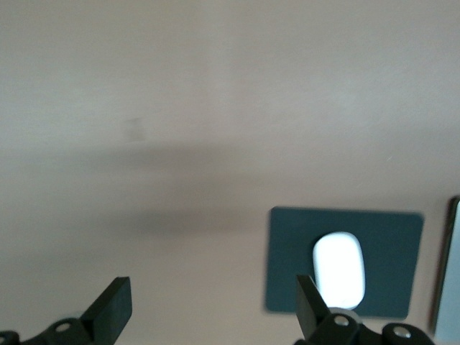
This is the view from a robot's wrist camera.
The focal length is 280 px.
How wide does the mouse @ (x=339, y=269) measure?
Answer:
2.5 inches
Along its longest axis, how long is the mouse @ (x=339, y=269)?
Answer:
4.2 inches
